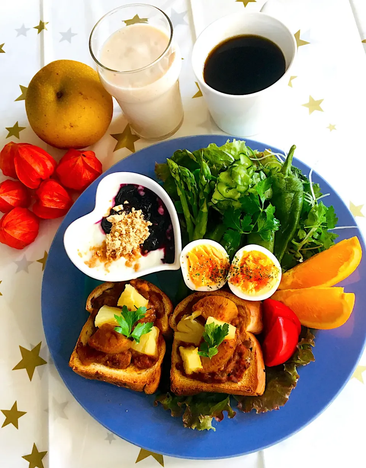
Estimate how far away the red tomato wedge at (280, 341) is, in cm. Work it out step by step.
Opposite edges: (293, 322), (266, 366)
True size ≈ 4.2 cm
Size in pixels = √((293 − 266)² + (366 − 322)²) = 52 px
Focal length ≈ 380 px
Depth = focal length × true size ÷ size in pixels = 380 × 4.2 ÷ 52 = 30.7 cm
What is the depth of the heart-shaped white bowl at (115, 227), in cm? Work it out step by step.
Opposite edges: (63, 237), (181, 237)
True size ≈ 10.2 cm
Size in pixels = 181 − 63 = 118 px
Depth = focal length × true size ÷ size in pixels = 380 × 10.2 ÷ 118 = 32.8 cm
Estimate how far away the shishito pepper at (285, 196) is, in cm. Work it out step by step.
Opposite edges: (294, 145), (279, 261)
True size ≈ 10.3 cm
Size in pixels = √((294 − 279)² + (261 − 145)²) = 117 px
Depth = focal length × true size ÷ size in pixels = 380 × 10.3 ÷ 117 = 33.5 cm
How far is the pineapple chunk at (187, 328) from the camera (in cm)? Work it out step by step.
Opposite edges: (196, 311), (196, 346)
True size ≈ 2.9 cm
Size in pixels = 346 − 311 = 35 px
Depth = focal length × true size ÷ size in pixels = 380 × 2.9 ÷ 35 = 31.5 cm
